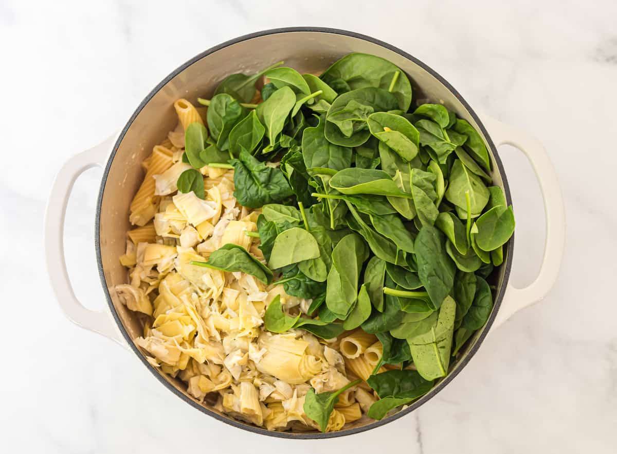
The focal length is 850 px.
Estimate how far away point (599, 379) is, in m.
0.62
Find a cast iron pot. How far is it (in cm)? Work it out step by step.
Position in the image: (204, 83)
Endpoints: (49, 201), (552, 172)
Size in the image = √((552 - 49)² + (201 - 172)²) = 504 px
True size ≈ 32.7 cm
Distance from the camera = focal length · true size / size in the image = 850 · 32.7 / 504 = 55.1 cm
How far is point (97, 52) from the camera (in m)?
0.64
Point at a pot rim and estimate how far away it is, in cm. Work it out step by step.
Position in the image: (307, 434)
Endpoints: (224, 42), (381, 425)
Size in the image = √((381 - 224)² + (425 - 42)²) = 414 px
True size ≈ 25.8 cm
Distance from the camera = focal length · true size / size in the image = 850 · 25.8 / 414 = 53.0 cm
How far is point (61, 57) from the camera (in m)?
0.64
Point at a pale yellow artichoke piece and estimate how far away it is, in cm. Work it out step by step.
Position in the image: (133, 298)
Endpoints: (116, 285), (151, 312)
Size in the image = √((151 - 116)² + (312 - 285)²) = 44 px
True size ≈ 3.0 cm
Distance from the camera = focal length · true size / size in the image = 850 · 3.0 / 44 = 58.0 cm
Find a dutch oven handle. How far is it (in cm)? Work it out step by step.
Position in the image: (551, 218)
Endpoints: (527, 135), (538, 299)
Size in the image = √((538 - 527)² + (299 - 135)²) = 164 px
True size ≈ 10.4 cm
Distance from the camera = focal length · true size / size in the image = 850 · 10.4 / 164 = 53.9 cm
